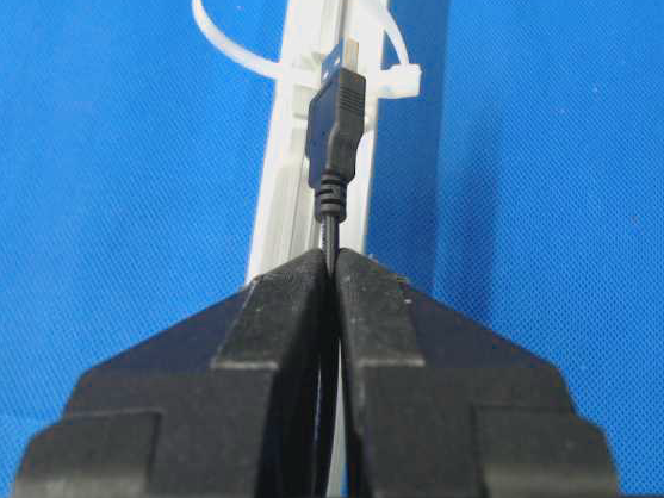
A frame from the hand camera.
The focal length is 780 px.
From the viewpoint of this photo, the spot at (29, 168) is 8.9 inches away.
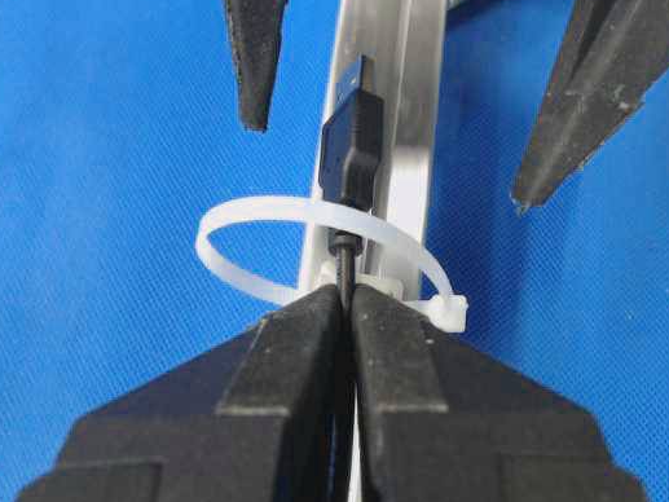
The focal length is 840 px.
From the viewpoint of this photo, the spot at (585, 437) is 3.1 inches away.
